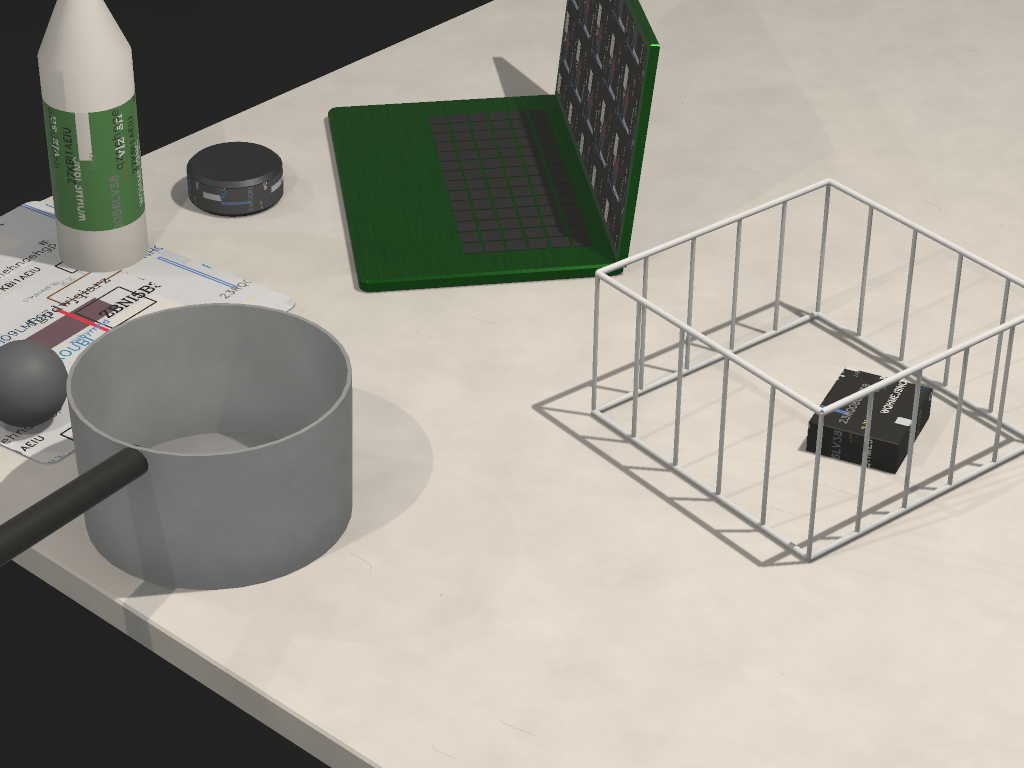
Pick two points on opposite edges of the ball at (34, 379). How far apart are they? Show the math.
Physical size: about 6.3 cm
Opposite edges: (34, 341), (34, 425)
Apparent size = 425 - 341 = 84 px
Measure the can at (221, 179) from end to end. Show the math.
Physical size: about 8.3 cm
Opposite edges: (187, 181), (282, 176)
Apparent size = sqrt((282 - 187)^2 + (181 - 176)^2) = 95 px
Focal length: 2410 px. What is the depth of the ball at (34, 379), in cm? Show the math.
Depth = focal length * physical size / apparent size = 2410 * 6.3 / 84 = 180.8 cm
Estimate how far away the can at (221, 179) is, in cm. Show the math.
Depth = focal length * physical size / apparent size = 2410 * 8.3 / 95 = 210.6 cm
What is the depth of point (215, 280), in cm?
203.1
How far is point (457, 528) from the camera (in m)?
1.739
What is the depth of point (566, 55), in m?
2.259
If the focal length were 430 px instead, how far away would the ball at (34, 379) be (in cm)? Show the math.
Depth = focal length * physical size / apparent size = 430 * 6.3 / 84 = 32.2 cm
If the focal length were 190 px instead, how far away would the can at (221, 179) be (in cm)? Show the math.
Depth = focal length * physical size / apparent size = 190 * 8.3 / 95 = 16.6 cm
